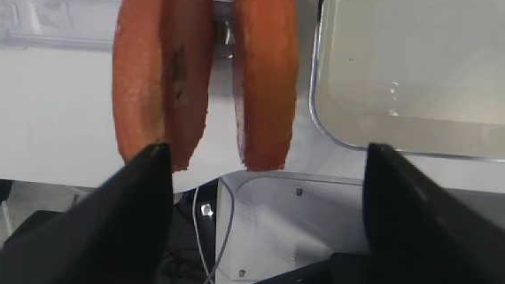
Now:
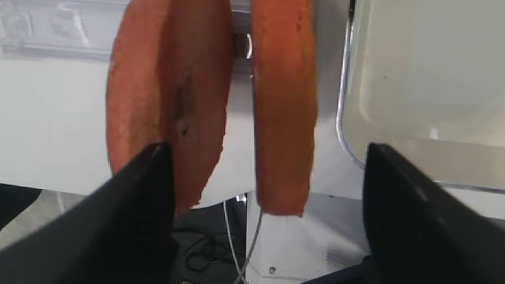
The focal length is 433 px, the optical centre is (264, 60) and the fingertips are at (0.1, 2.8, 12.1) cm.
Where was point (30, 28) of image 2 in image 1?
[16, 18]
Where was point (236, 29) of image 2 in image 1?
[217, 17]
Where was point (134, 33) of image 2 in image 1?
[137, 1]
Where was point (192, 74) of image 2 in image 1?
[184, 45]
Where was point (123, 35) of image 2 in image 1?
[128, 3]
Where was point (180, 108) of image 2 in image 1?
[176, 71]
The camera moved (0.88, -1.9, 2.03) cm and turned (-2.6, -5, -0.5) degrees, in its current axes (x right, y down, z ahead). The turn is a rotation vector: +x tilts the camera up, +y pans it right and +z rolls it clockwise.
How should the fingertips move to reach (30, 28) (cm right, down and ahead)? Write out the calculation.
Match in image 1: (16, 18)
Lens distortion: small
With the camera's turn undone = (16, 18) rotated by (2.6, 5, 0.5) degrees = (63, -2)
Parallax in x = 63 - 30 = 33 px
Pixels from centre = 63 - 264 = -201 px
Depth = (focal length * move right - pixels from centre * move ahead) / parallax = (433 * 0.88 - (-201) * 2.03) / 33 = (381.04 - (-408.03)) / 33 = 789.07 / 33 = 23.9 cm
Right of the camera = (x - centre x) * depth / focal length = (30 - 264) * 23.9 / 433 = -12.9 cm
Down from the camera = (y - centre y) * depth / focal length = (28 - 60) * 23.9 / 433 = -1.8 cm
From the fingertips = (right, down, depth) - fingertips = (-12.9, -1.8, 23.9) - (0.1, 2.8, 12.1) = (-13.0, -4.6, 11.8) cm
Between the fingers? no
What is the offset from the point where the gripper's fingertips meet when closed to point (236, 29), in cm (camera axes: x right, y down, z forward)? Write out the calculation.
Match in image 1: (217, 17)
Lens distortion: small
With the camera's turn undone = (217, 17) rotated by (2.6, 5, 0.5) degrees = (255, -3)
Parallax in y = -3 - 29 = -32 px
Pixels from centre = -3 - 60 = -63 px
Depth = (focal length * move down - pixels from centre * move ahead) / parallax = (433 * (-1.9) - (-63) * 2.03) / (-32) = (-822.7 - (-127.89)) / (-32) = -694.81 / (-32) = 21.7 cm
Right of the camera = (x - centre x) * depth / focal length = (236 - 264) * 21.7 / 433 = -1.4 cm
Down from the camera = (y - centre y) * depth / focal length = (29 - 60) * 21.7 / 433 = -1.6 cm
From the fingertips = (right, down, depth) - fingertips = (-1.4, -1.6, 21.7) - (0.1, 2.8, 12.1) = (-1.5, -4.4, 9.6) cm
Between the fingers? no
